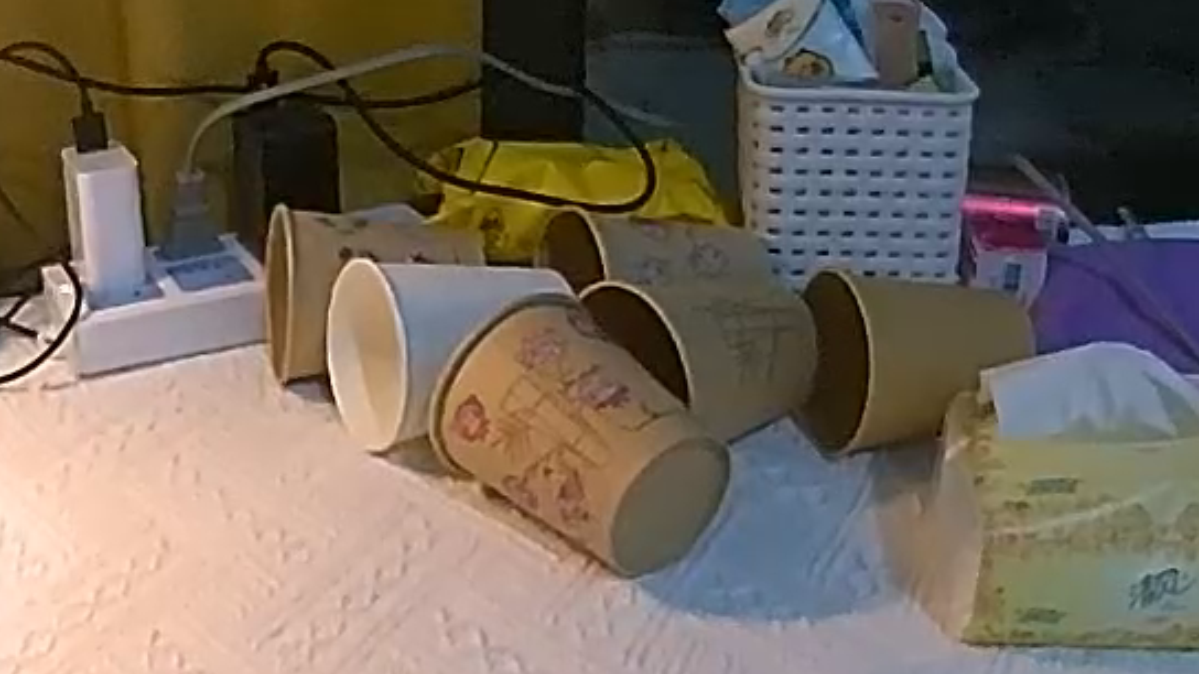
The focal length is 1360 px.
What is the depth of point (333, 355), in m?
0.537
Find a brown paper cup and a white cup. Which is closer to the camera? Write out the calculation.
Brown paper cup: pixel (556, 421), depth: about 43.3 cm
White cup: pixel (397, 313), depth: about 48.0 cm
Compare the depths: 43.3 < 48.0
Closer to the camera: brown paper cup
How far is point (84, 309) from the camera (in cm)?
57.6
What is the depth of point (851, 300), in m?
0.477
